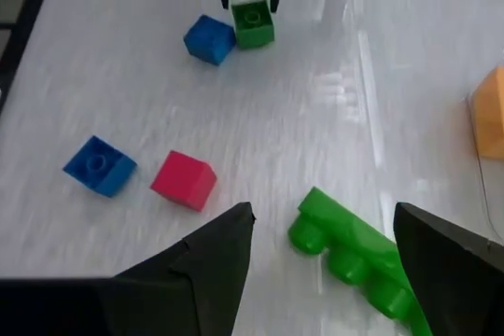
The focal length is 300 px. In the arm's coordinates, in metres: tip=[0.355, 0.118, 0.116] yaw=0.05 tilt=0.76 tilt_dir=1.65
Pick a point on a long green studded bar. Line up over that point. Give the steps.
Long green studded bar: at (354, 252)
Going straight down, the gripper lands at: (313, 253)
Gap right in the picture ~ 0.025 m
Gap up in the picture ~ 0.000 m
Picture right, in the arm's axes = (cos(yaw), sin(yaw)) = (cos(0.05), sin(0.05)) = (0.999, 0.050)
Picture up, in the arm's axes = (-sin(yaw), cos(yaw)) = (-0.050, 0.999)
Move = gap right * picture right + gap up * picture up = 0.025 * (0.999, 0.050) + 0.000 * (-0.050, 0.999) = (0.025, 0.001) m
Target = tip + move = (0.355, 0.118) + (0.025, 0.001) = (0.380, 0.119) m
Length of the move = sqrt(0.025**2 + 0.001**2) = 0.025 m
Lined up to begin with (within 0.02 m)? 0.025 >= 0.02, so no
